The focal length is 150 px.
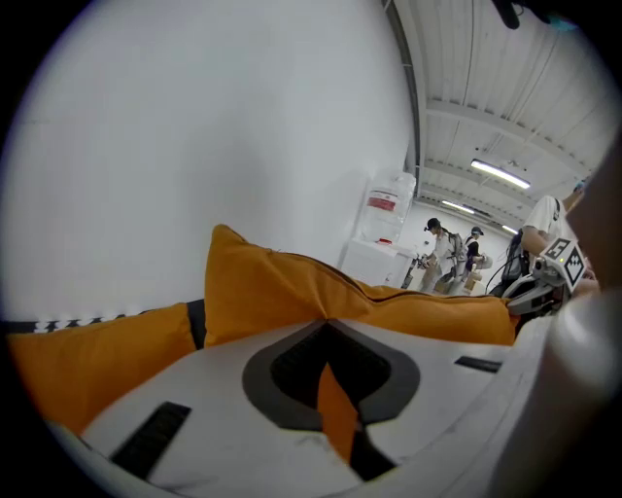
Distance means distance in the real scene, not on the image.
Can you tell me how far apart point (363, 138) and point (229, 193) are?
2.502 feet

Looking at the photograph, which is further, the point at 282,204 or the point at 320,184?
the point at 320,184

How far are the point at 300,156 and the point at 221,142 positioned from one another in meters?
0.250

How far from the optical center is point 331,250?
835 mm

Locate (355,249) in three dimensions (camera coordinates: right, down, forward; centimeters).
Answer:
(22.1, 3.8, 85.7)

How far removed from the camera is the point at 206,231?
0.296 metres

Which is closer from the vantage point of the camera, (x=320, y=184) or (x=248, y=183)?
(x=248, y=183)

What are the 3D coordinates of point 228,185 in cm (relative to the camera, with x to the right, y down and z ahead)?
(-21.1, -13.7, 30.2)

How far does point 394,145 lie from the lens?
114.1cm

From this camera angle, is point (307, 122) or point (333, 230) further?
point (333, 230)

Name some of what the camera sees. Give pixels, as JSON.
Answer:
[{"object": "cushion", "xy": [292, 287]}]

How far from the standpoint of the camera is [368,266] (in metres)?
0.811

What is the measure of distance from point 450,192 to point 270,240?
4614mm

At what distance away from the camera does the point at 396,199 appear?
0.741m

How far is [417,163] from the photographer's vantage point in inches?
99.11

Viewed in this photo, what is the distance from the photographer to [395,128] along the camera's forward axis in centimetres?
103.7

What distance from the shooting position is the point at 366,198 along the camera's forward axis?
2.942 ft

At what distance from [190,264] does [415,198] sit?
5.096 metres
